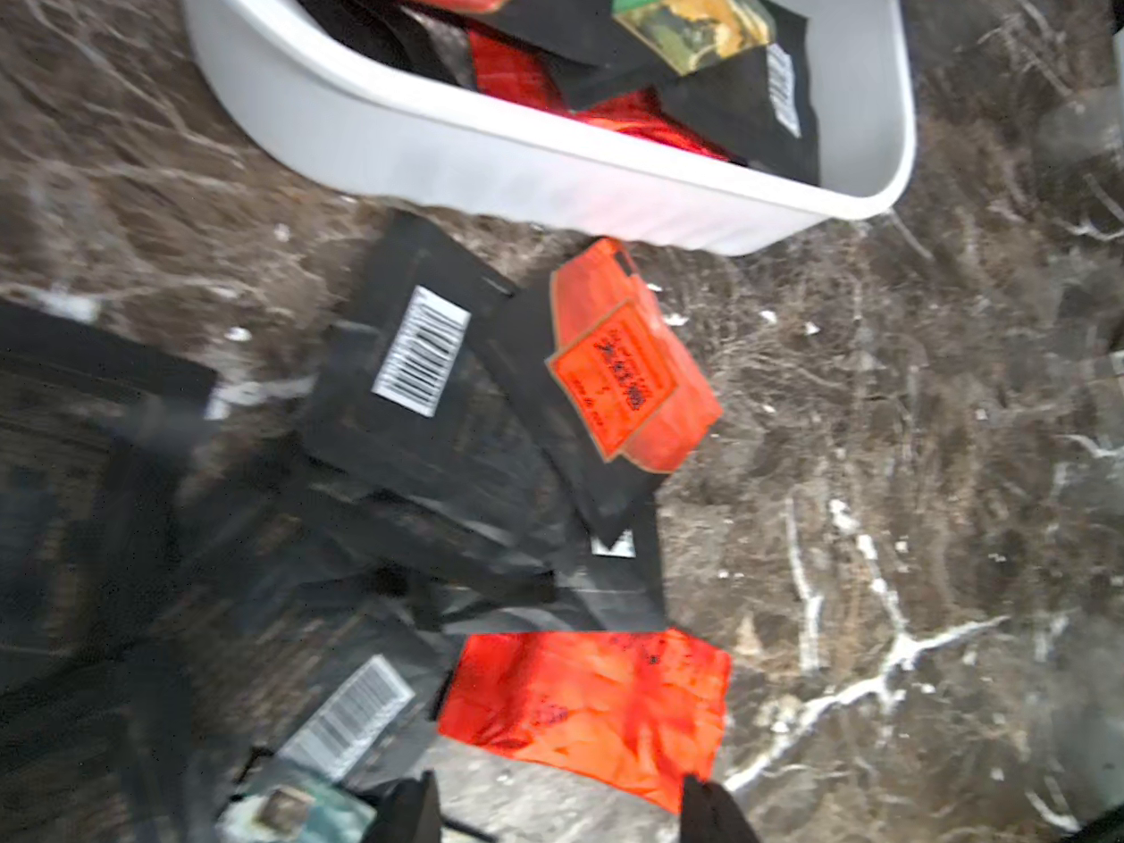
**Question:** I'd like to know the width of the barcode. Answer in m. Roughly is fine. Digits only.
**Answer:** 0.02

**Question:** distance from camera to the barcode? Answer in m. Roughly is fine. Digits only.
**Answer:** 0.17

**Question:** Along whichever side is longest, how long is the barcode? Answer in m. Roughly is fine. Digits only.
**Answer:** 0.03

